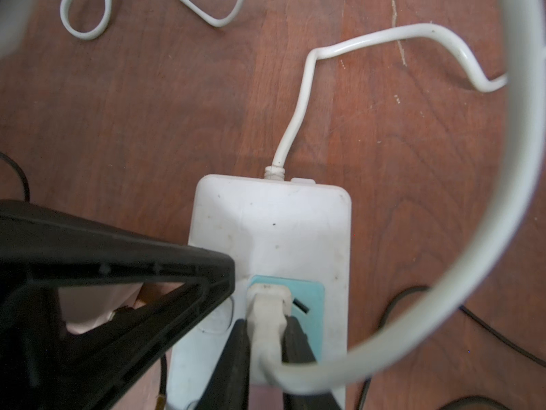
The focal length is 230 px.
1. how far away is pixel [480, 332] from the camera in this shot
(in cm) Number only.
12.7
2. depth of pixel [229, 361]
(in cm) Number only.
7.1
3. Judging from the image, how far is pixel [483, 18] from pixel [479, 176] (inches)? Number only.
4.4
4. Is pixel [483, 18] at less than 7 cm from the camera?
Nope
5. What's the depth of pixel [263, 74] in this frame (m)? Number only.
0.158
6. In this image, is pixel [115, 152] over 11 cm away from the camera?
Yep
